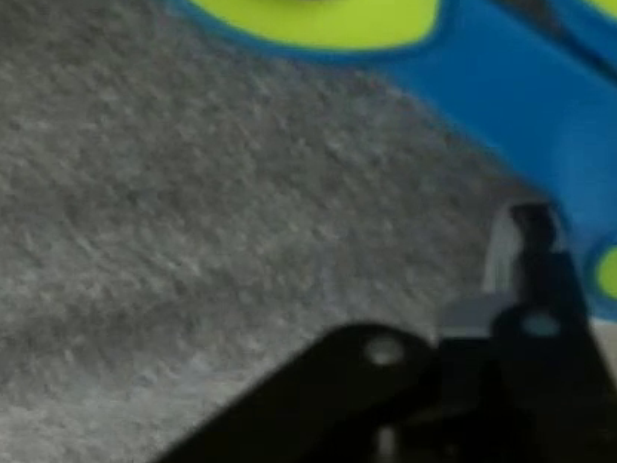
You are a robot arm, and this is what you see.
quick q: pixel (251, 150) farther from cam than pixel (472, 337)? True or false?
true
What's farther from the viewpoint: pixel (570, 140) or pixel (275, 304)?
My answer is pixel (275, 304).
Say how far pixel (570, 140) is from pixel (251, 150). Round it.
0.08 metres or so.
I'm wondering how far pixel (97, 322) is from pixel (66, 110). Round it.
0.05 metres
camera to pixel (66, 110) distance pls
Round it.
Somewhere near 0.21 metres.
